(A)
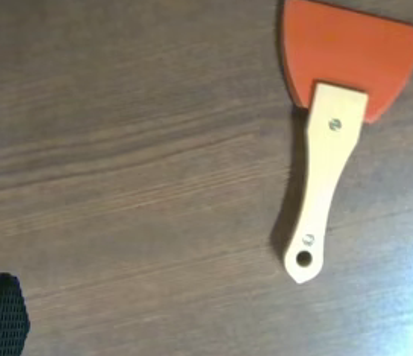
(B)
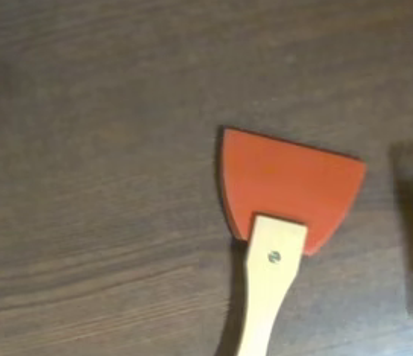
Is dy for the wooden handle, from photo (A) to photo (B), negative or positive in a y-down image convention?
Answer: positive
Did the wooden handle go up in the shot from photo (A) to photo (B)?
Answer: no
